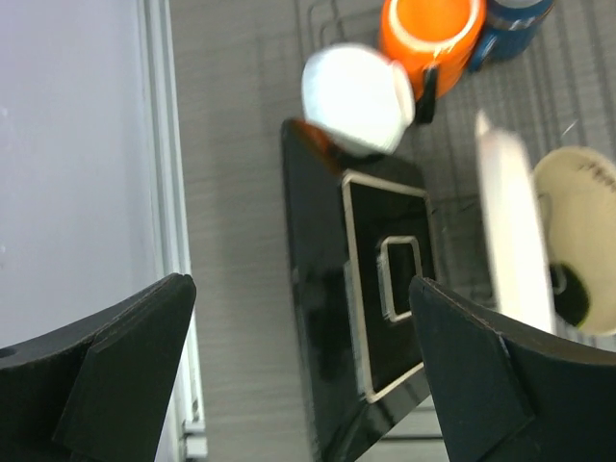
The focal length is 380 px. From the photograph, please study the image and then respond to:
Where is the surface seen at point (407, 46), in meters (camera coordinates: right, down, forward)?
(0.082, -0.154, 0.311)

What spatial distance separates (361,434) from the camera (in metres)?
0.223

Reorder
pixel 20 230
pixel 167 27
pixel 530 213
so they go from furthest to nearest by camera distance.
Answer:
pixel 167 27 → pixel 20 230 → pixel 530 213

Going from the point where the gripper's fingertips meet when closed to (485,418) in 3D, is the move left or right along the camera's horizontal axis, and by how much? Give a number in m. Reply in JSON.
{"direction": "right", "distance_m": 0.045}

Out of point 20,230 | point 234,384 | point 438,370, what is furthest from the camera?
point 234,384

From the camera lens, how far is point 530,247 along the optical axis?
21.6cm

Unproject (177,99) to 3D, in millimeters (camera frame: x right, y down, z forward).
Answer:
(-163, -166, 467)

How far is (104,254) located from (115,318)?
0.362m

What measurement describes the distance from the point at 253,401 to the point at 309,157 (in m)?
0.311

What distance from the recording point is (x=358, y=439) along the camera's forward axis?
0.724 ft

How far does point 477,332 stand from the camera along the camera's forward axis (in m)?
0.091

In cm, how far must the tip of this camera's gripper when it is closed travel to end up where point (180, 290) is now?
4.5

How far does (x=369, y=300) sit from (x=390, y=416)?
8.1cm

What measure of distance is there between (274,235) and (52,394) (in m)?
0.367

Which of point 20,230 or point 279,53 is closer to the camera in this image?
point 20,230

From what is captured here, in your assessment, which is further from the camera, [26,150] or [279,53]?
[279,53]

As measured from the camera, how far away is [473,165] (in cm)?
39.6

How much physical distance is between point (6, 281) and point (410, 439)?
402 mm

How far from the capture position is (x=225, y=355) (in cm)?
43.4

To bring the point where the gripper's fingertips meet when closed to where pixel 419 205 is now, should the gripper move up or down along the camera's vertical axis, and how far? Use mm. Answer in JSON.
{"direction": "up", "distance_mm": 42}

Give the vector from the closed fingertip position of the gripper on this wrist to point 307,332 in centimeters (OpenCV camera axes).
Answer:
(0.3, 3.7, 5.9)

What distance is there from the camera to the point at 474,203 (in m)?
0.393

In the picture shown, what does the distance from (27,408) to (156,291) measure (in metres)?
0.057

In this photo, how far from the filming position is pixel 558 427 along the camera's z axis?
0.065 m

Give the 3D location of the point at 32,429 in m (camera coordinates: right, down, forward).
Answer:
(-0.047, 0.033, 0.063)

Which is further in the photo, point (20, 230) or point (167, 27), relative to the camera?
point (167, 27)

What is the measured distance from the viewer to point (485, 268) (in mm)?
387
